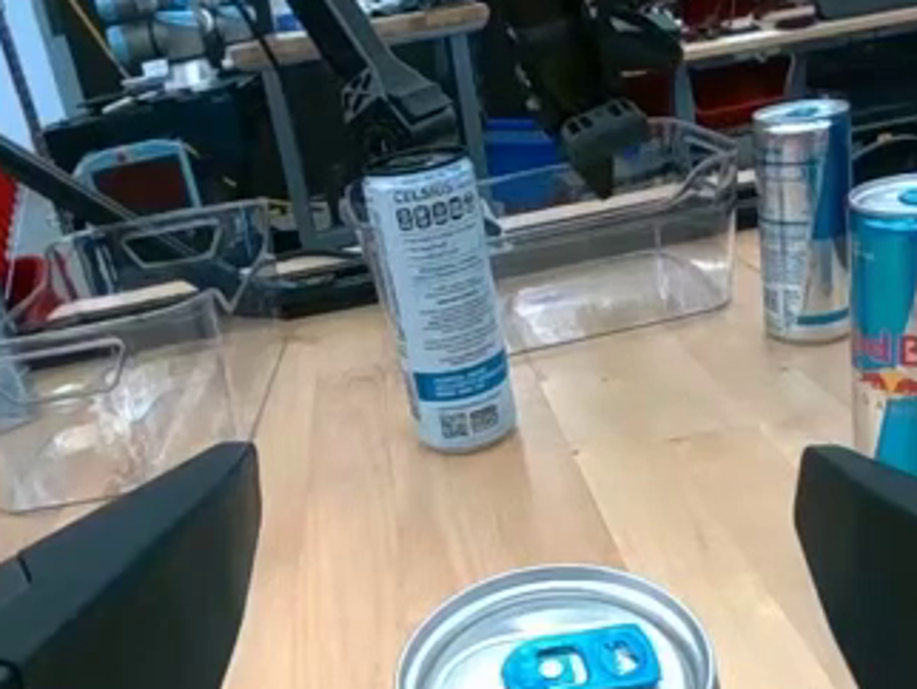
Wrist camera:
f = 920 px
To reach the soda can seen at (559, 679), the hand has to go right.
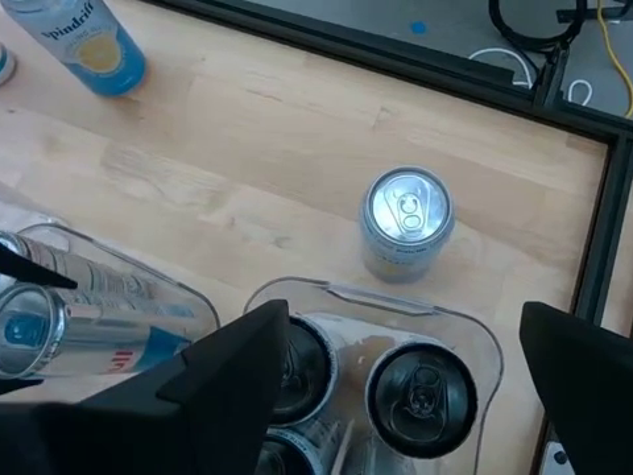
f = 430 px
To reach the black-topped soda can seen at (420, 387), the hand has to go right.
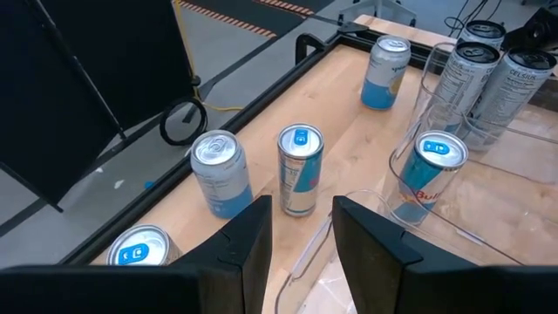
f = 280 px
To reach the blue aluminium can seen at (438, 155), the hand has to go right.
